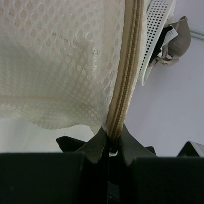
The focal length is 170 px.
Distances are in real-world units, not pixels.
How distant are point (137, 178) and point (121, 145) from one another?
6.0cm

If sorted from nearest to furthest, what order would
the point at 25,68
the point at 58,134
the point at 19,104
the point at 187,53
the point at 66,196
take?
the point at 66,196, the point at 25,68, the point at 19,104, the point at 58,134, the point at 187,53

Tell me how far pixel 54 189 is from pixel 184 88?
32.60 inches

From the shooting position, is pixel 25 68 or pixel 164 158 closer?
pixel 164 158

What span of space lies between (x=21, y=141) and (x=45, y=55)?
178mm

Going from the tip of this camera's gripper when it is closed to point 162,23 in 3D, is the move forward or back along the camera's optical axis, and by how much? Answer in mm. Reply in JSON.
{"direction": "forward", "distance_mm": 430}

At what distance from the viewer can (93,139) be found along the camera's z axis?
4.00 inches

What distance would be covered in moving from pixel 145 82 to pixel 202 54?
302mm

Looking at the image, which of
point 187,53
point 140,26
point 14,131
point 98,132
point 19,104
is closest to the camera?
point 140,26

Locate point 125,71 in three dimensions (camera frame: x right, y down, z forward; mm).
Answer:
(13, -17, 95)

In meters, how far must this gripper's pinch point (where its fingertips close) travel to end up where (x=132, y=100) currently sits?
0.66

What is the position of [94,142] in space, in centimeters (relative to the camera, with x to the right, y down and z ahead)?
(-0.4, 2.3, 9.6)

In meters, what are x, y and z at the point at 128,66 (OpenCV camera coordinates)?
(0.015, -0.020, 0.094)

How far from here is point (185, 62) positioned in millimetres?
772

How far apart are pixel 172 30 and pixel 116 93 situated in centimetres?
59.5

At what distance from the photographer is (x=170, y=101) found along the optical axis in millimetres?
758

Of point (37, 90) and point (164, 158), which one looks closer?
point (164, 158)

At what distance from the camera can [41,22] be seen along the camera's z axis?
0.12 metres

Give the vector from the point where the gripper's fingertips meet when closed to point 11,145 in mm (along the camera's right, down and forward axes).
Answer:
(-136, 42, 92)

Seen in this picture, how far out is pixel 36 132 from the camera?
11.14 inches

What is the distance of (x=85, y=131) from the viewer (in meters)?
0.52

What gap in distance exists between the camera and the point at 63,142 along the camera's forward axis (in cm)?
19.2

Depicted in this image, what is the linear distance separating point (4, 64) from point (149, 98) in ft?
2.34

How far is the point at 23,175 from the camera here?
0.03 m

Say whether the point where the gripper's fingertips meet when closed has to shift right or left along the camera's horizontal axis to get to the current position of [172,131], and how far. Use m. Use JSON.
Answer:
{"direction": "right", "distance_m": 0.312}

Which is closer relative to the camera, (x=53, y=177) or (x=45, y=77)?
(x=53, y=177)

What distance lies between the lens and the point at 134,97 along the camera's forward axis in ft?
2.62
